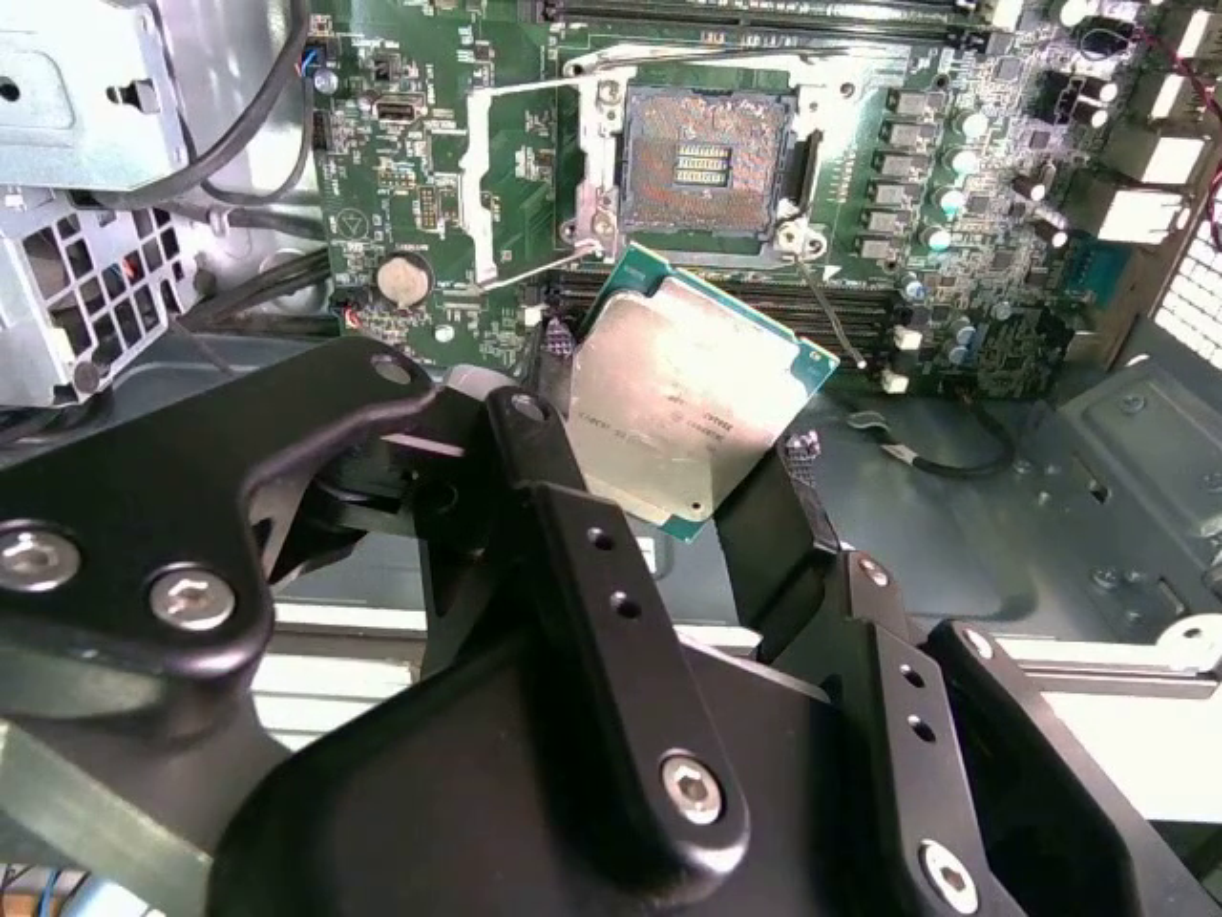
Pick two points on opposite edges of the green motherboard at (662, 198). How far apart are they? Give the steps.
Physical size ≈ 30.3 cm
Edge pixels: (325, 198), (1186, 198)
Size in the image = 1186 - 325 = 861 px
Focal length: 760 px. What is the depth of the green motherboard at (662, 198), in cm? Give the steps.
Distance from the camera = focal length · physical size / size in the image = 760 · 30.3 / 861 = 26.7 cm
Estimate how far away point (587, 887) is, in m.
0.059
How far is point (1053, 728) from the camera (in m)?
0.101
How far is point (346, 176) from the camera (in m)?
0.281
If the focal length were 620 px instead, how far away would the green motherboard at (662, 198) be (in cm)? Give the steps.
Distance from the camera = focal length · physical size / size in the image = 620 · 30.3 / 861 = 21.8 cm
